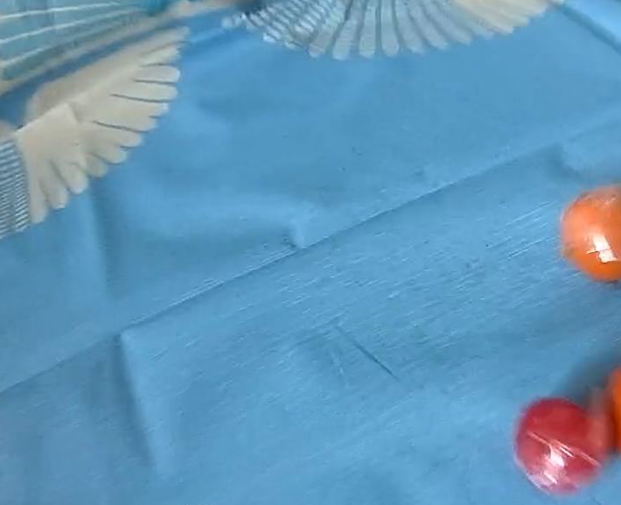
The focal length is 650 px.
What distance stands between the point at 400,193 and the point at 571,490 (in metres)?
0.155

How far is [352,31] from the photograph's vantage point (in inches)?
15.50

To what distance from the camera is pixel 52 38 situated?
15.32 inches

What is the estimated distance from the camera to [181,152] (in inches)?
13.88

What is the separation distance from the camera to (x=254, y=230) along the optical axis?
299mm

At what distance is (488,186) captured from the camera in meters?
0.286

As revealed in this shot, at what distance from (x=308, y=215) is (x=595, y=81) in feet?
0.569

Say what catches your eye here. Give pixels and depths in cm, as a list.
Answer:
- blue patterned cloth (300, 265): 27.8 cm

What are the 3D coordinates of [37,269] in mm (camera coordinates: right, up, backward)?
(-144, -4, -321)

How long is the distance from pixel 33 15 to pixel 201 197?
0.191 metres

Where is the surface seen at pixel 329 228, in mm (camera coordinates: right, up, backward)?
(8, 10, -289)

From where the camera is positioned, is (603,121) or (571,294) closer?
(571,294)

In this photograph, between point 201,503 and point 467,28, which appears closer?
point 201,503

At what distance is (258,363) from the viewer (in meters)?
0.250

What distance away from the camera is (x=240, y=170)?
1.081 ft

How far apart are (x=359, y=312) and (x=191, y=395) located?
0.073 metres

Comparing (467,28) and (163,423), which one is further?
(467,28)

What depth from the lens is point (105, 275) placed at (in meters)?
0.304
